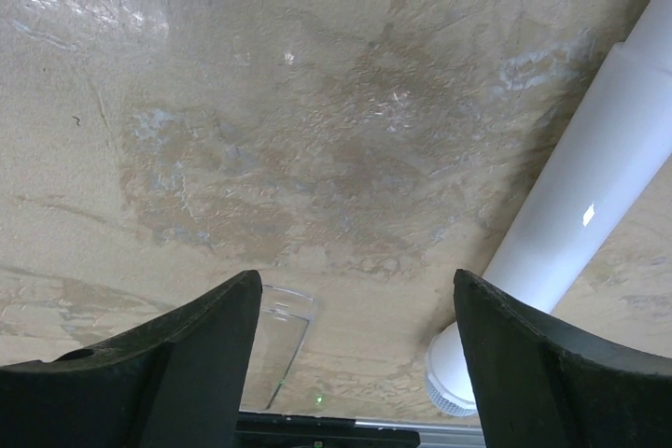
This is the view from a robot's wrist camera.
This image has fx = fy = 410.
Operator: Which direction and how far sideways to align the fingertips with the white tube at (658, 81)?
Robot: Right: 8.6 cm.
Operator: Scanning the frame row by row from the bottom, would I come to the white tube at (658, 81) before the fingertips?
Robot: No.
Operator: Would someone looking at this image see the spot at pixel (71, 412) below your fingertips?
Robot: Yes.
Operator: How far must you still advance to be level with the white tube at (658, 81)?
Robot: 2.4 cm.
